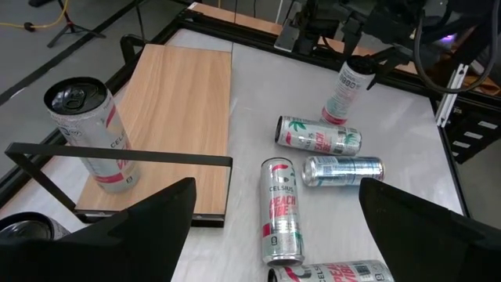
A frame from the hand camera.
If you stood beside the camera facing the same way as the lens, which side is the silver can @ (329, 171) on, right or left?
right
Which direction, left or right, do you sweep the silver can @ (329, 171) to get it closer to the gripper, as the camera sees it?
left
